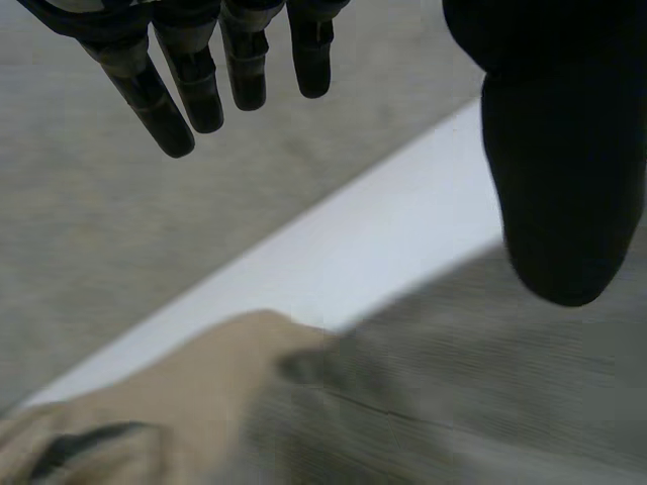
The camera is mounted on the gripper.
- The point at (485, 385) is how far from the camera?
- 23.6 cm.
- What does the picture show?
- A blurry close view of a white diagonal strip with a tan object and a dark grey textured surface beside it, and black robot fingers at the top and right.
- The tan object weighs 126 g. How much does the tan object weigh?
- 126 g
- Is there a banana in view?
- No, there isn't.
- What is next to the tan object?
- The dark grey textured surface is next to the tan object.
- I'm trying to figure out how much farther back the point at (416, 119) is than the point at (103, 240). Any idea?
- 17.7 cm.
